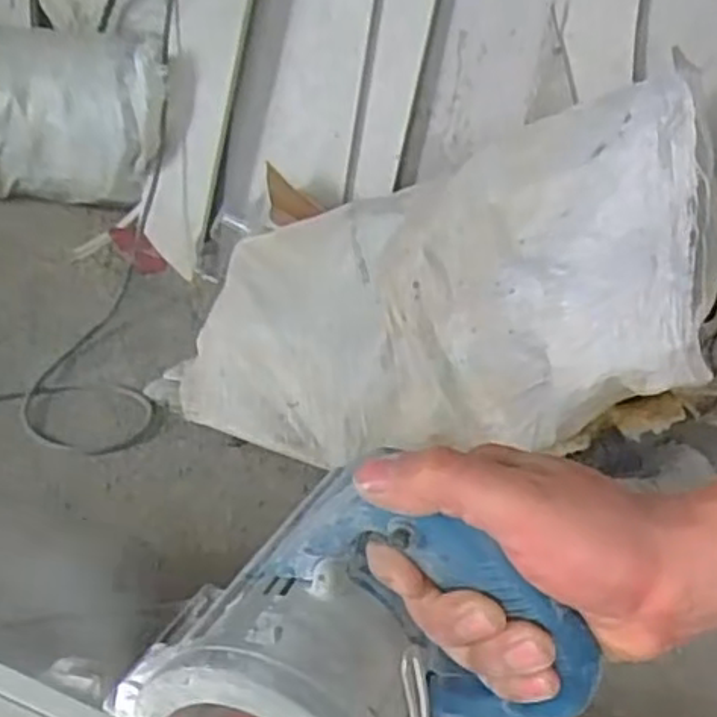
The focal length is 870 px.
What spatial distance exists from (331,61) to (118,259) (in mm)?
418

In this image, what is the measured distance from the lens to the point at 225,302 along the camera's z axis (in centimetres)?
108.5

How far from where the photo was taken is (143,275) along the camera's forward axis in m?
1.281

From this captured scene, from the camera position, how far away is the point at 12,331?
117.5 cm

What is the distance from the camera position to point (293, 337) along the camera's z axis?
104.1cm

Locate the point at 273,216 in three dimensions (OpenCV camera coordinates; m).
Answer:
(-0.119, -0.199, 1.253)

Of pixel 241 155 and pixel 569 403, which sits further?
pixel 241 155

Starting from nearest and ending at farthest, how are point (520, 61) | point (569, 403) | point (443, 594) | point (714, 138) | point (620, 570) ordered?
point (620, 570) → point (443, 594) → point (569, 403) → point (714, 138) → point (520, 61)

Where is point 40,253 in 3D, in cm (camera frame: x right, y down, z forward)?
(-47.8, -15.5, 134.3)

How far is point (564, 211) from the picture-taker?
2.827ft

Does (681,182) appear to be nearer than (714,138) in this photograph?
Yes

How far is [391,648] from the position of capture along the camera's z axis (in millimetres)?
373

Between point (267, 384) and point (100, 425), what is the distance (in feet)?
0.664

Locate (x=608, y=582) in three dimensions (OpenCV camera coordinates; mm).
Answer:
(94, 85, 321)

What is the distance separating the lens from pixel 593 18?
3.306 ft

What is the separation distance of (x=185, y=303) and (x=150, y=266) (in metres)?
0.093

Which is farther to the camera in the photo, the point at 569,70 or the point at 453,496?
the point at 569,70

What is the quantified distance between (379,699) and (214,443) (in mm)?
695

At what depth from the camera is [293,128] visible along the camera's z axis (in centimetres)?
119.1

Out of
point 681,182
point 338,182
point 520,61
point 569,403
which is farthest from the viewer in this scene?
point 338,182

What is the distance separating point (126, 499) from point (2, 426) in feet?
0.601

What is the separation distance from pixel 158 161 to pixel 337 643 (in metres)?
1.050

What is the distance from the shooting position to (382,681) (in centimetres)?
36.2
